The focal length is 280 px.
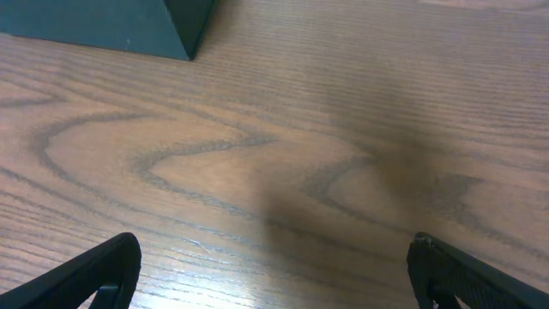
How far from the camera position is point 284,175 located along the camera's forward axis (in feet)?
0.698

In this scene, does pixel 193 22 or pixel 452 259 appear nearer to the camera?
pixel 452 259

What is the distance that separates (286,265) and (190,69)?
7.37 inches

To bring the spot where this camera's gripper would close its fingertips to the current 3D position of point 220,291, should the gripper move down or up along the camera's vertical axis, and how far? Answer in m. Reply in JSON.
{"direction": "down", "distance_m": 0.057}

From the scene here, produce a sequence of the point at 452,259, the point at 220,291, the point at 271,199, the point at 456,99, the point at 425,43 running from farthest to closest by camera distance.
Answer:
the point at 425,43
the point at 456,99
the point at 271,199
the point at 220,291
the point at 452,259

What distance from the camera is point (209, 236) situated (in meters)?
0.198

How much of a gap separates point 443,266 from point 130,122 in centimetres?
23.9

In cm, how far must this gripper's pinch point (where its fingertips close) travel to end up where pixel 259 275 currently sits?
10.4

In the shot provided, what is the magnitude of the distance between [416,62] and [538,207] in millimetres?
143

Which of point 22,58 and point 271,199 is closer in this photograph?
point 271,199

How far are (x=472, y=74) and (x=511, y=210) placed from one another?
0.118m

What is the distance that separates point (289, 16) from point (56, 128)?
235 mm

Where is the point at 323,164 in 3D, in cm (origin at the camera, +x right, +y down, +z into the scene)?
(4.0, 0.9, 21.5)

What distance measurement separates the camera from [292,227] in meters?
0.198

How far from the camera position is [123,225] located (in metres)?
0.204

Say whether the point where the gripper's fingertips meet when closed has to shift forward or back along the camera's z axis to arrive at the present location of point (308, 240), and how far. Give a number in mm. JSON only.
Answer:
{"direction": "forward", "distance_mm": 100}

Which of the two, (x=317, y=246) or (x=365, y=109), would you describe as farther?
(x=365, y=109)

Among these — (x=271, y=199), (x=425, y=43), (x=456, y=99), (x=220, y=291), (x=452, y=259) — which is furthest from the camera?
(x=425, y=43)

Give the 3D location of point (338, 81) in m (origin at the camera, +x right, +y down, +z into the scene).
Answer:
(0.058, -0.063, 0.243)

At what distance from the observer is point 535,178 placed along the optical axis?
0.670 feet

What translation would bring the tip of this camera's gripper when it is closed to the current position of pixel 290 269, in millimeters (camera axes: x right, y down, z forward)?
(13, 44, 93)

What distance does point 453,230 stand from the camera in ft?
0.632

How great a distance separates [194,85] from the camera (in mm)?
248

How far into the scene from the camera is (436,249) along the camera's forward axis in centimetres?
7.8

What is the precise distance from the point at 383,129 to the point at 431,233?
84 mm

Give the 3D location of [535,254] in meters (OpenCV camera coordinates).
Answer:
(0.177, 0.068, 0.185)

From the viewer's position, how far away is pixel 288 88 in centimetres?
24.2
